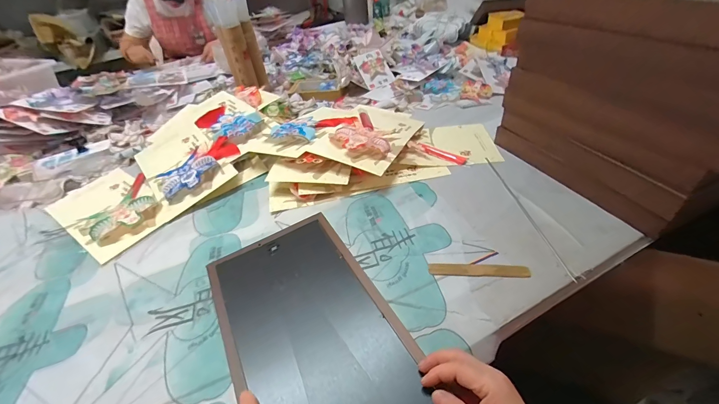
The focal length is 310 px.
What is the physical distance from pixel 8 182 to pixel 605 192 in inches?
54.32

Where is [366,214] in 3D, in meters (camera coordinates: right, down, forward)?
(0.013, 0.023, 0.599)

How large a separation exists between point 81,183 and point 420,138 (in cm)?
88.5

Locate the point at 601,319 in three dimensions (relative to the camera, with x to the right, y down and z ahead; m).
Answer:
(0.506, 0.247, 0.652)

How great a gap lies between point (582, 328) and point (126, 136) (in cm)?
131.3

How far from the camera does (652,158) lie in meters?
0.465

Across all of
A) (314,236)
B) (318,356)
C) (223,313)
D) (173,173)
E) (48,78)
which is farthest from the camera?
(48,78)

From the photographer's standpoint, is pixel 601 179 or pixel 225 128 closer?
pixel 601 179

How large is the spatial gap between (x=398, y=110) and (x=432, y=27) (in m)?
0.573

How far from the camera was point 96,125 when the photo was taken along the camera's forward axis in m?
0.989

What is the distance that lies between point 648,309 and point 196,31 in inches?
81.50

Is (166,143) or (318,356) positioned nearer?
(318,356)

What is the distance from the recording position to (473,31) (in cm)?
123.3

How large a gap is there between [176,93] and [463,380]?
128.3 centimetres

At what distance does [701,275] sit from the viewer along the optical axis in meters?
0.503

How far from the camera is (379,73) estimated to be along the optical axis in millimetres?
1093

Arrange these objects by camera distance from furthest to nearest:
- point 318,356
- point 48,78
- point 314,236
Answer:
point 48,78, point 314,236, point 318,356

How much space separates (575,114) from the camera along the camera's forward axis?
1.721ft

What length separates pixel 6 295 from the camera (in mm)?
547

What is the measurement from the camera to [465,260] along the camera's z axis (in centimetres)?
49.5

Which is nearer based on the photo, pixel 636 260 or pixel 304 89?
pixel 636 260

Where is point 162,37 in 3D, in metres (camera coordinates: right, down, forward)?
(-1.033, -0.865, 1.640)

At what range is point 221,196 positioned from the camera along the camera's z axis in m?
0.707
